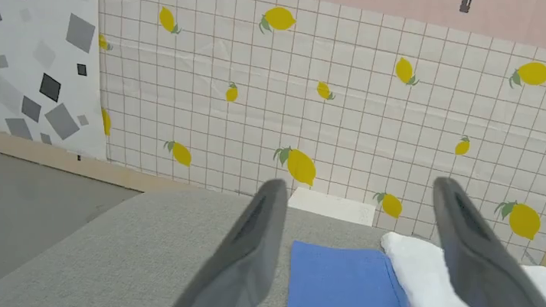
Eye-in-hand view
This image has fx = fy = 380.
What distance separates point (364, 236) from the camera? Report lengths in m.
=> 0.452 m
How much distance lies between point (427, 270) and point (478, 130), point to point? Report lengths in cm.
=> 58.5 cm
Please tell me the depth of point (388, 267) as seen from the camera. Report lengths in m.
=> 0.375 m
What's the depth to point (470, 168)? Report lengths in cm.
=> 86.0 cm
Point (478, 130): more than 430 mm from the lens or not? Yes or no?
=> Yes
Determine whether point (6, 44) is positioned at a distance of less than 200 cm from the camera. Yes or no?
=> Yes
